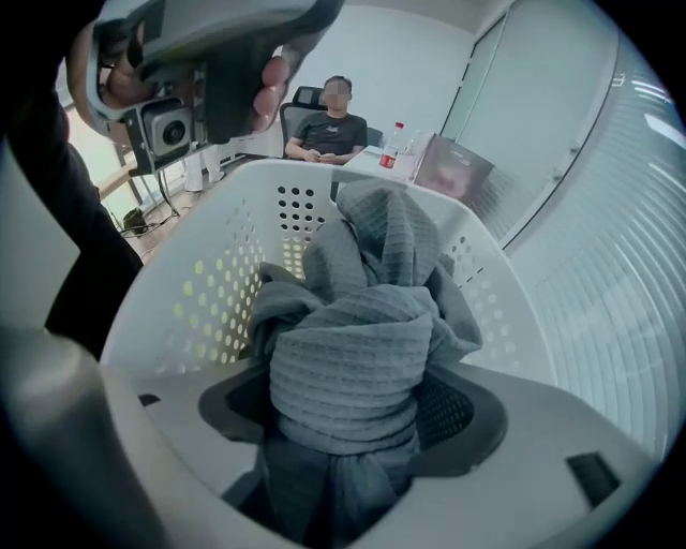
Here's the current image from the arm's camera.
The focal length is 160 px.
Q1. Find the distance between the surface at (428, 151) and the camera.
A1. 48.0 cm.

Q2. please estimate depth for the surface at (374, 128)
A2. 162.7 cm.

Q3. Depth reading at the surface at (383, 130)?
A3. 162.1 cm.

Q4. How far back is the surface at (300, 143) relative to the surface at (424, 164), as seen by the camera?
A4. 42.8 cm.

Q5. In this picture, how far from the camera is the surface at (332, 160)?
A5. 91.7 cm.

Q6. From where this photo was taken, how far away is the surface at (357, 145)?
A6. 96.4 cm.

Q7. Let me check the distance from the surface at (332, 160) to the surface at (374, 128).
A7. 139.9 cm.

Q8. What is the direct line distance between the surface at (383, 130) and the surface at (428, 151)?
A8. 178.2 cm.

